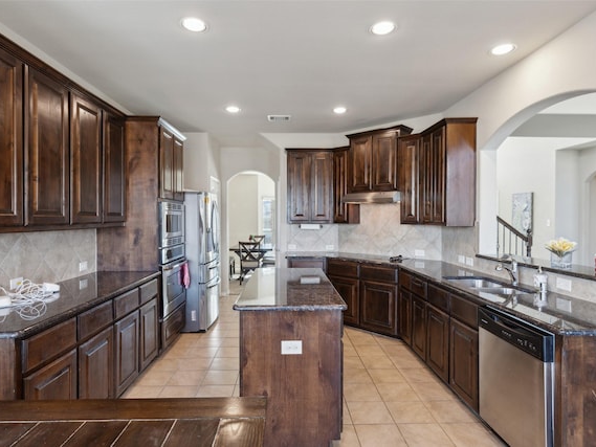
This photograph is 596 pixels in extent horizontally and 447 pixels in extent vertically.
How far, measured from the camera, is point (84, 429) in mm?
943

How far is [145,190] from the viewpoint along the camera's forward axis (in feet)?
11.6

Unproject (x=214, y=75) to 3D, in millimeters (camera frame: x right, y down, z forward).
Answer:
(-769, -1356, 3141)

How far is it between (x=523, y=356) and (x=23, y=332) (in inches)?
105

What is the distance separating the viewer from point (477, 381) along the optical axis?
245 cm

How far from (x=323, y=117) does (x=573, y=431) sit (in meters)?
3.81

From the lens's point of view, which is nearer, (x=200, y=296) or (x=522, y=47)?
(x=522, y=47)

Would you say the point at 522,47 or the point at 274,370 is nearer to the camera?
the point at 274,370

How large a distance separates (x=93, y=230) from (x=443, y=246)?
159 inches

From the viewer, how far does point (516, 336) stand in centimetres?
199

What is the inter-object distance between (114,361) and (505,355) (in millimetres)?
2751

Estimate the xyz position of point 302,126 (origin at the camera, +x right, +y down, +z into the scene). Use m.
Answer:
(0.06, -1.40, 4.91)

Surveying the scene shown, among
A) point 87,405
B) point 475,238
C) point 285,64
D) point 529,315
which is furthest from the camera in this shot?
point 475,238

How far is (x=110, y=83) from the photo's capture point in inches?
131

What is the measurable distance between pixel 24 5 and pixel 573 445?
3950 millimetres

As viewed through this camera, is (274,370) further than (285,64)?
No

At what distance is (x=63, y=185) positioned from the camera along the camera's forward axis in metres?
2.51

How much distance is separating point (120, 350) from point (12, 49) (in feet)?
7.13

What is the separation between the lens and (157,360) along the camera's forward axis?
3551mm

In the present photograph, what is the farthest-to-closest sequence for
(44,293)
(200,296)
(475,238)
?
(200,296) > (475,238) > (44,293)

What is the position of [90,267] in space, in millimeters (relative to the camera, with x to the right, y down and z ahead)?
(-2087, 442, 3442)

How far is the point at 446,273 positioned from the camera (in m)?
3.38

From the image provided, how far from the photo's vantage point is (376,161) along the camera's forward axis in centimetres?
451
